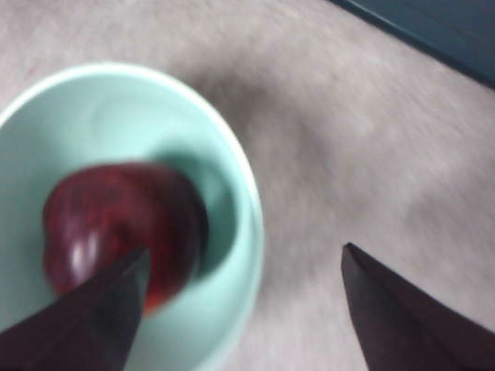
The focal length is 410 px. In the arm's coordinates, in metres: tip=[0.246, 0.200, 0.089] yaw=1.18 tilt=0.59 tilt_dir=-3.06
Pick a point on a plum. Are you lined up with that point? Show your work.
Plum: at (106, 210)
Going straight down, the gripper lands at: (266, 252)
Error right in the picture ≈ -0.052 m
Error up in the picture ≈ 0.014 m
Picture right, in the arm's axes = (cos(yaw), sin(yaw)) = (cos(1.18), sin(1.18)) = (0.381, 0.925)
Picture up, in the arm's axes = (-sin(yaw), cos(yaw)) = (-0.925, 0.381)
Move = error right × picture right + error up × picture up = -0.052 × (0.381, 0.925) + 0.014 × (-0.925, 0.381) = (-0.033, -0.043) m
Target = tip + move = (0.246, 0.200) + (-0.033, -0.043) = (0.213, 0.157) m
Length of the move = √((-0.033)² + (-0.043)²) = 0.054 m
Lined up (within 0.02 m)? 0.054 ≥ 0.02, so no
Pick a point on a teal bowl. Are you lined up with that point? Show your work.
Teal bowl: at (94, 114)
Going straight down, the gripper lands at: (266, 252)
Error right in the picture ≈ -0.078 m
Error up in the picture ≈ 0.056 m
Picture right, in the arm's axes = (cos(yaw), sin(yaw)) = (cos(1.18), sin(1.18)) = (0.381, 0.925)
Picture up, in the arm's axes = (-sin(yaw), cos(yaw)) = (-0.925, 0.381)
Move = error right × picture right + error up × picture up = -0.078 × (0.381, 0.925) + 0.056 × (-0.925, 0.381) = (-0.082, -0.051) m
Target = tip + move = (0.246, 0.200) + (-0.082, -0.051) = (0.164, 0.149) m
Length of the move = √((-0.082)² + (-0.051)²) = 0.097 m
Lined up (within 0.02 m)? 0.097 ≥ 0.02, so no
